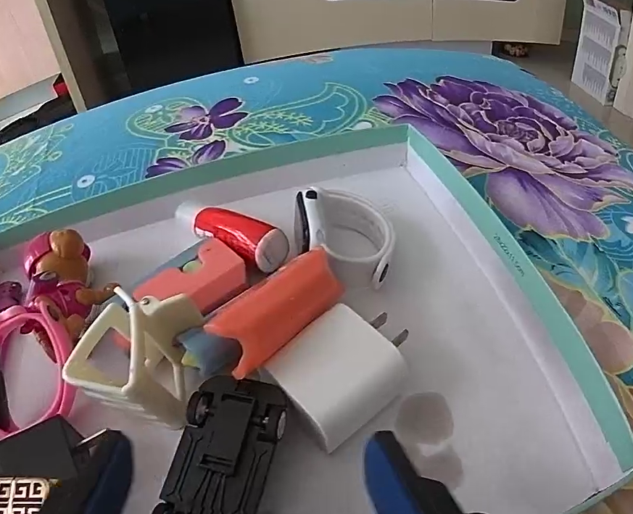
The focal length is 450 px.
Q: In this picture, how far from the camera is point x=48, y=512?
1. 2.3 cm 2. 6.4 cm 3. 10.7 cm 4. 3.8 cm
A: 2. 6.4 cm
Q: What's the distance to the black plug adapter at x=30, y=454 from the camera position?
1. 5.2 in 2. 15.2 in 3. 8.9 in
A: 1. 5.2 in
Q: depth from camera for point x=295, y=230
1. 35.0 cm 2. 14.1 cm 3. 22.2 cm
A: 3. 22.2 cm
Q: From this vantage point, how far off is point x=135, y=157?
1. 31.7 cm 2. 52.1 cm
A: 1. 31.7 cm
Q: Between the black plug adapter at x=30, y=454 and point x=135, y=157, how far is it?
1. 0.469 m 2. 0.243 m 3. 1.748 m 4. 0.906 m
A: 2. 0.243 m
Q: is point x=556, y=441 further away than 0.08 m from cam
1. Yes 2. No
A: 1. Yes
